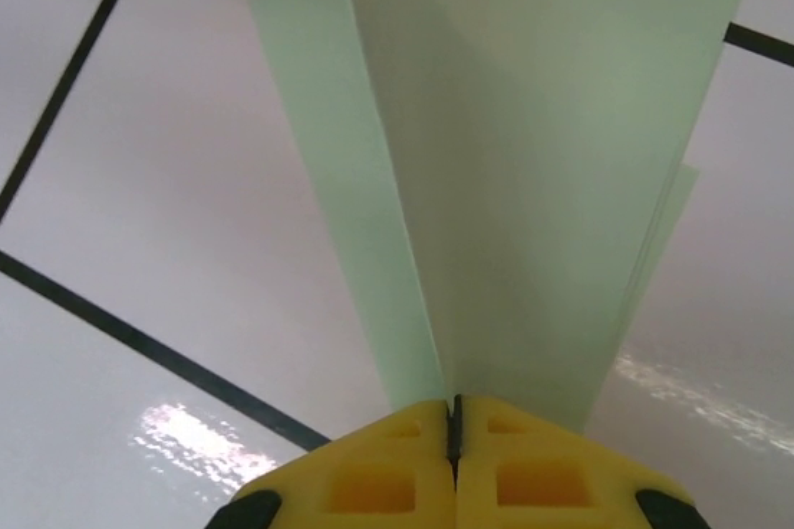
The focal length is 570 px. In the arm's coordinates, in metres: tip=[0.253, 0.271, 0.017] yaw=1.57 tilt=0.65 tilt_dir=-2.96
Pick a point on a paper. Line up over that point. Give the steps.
Paper: pixel (559, 86)
Spot straight below the gripper: (461, 424)
Gap right in the image ~ 0.020 m
Gap up in the image ~ 0.060 m
Image right, in the arm's axes = (cos(yaw), sin(yaw)) = (cos(1.57), sin(1.57)) = (0.001, 1.000)
Image up, in the arm's axes = (-sin(yaw), cos(yaw)) = (-1.000, 0.001)
Move = gap right * image right + gap up * image up = 0.020 * (0.001, 1.000) + 0.060 * (-1.000, 0.001) = (-0.060, 0.020) m
Goal = tip + move = (0.253, 0.271) + (-0.060, 0.020) = (0.193, 0.291) m
Length of the move = sqrt((-0.060)**2 + 0.020**2) = 0.063 m
Lined up before moving (within 0.02 m)? 0.063 >= 0.02, so no
